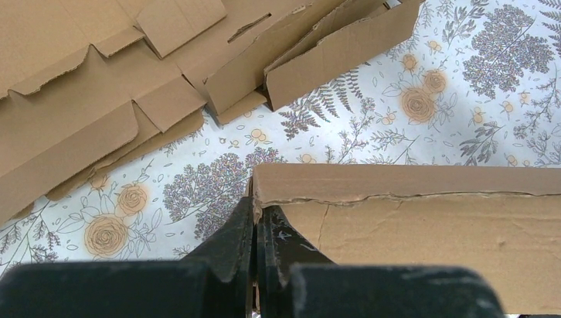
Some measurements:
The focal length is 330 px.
* **the spot at pixel (27, 177) depth from viewpoint:** 11.4 in
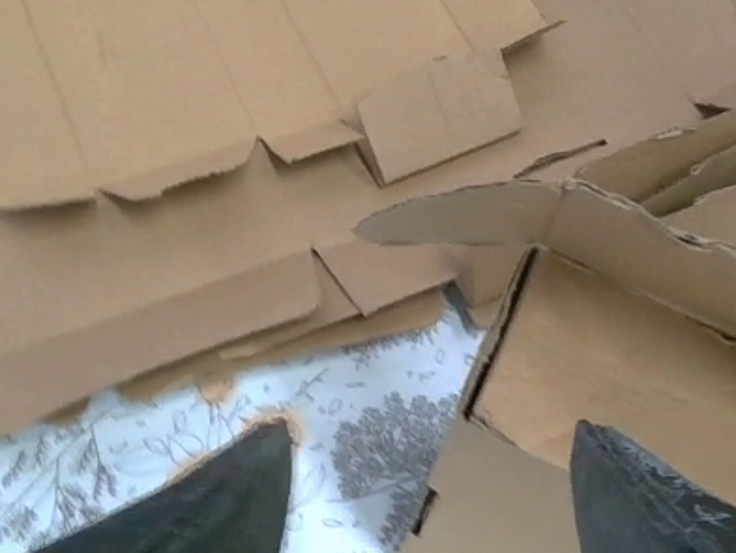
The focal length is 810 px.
* **the spot at pixel (710, 353) depth from viewpoint:** 8.5 in
